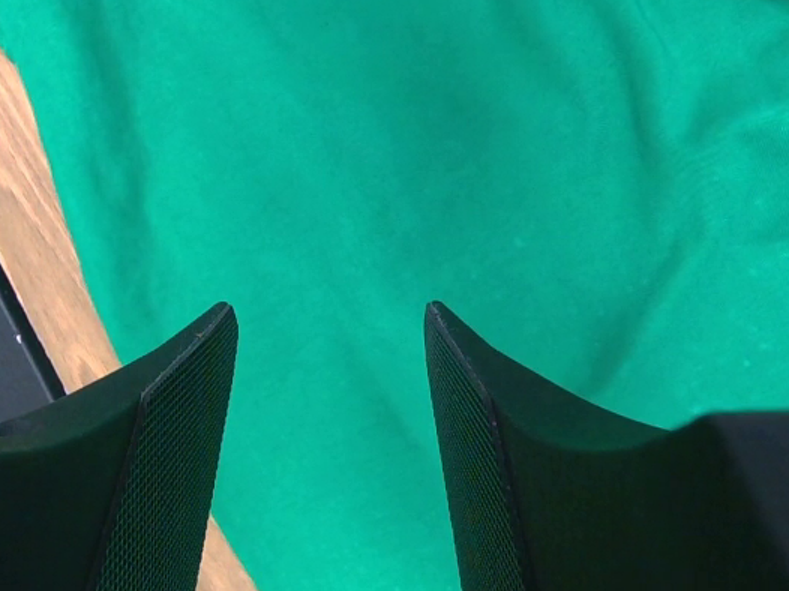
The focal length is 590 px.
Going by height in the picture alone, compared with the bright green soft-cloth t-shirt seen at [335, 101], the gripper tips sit lower.
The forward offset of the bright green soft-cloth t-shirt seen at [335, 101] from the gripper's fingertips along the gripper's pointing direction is 0.113 metres.
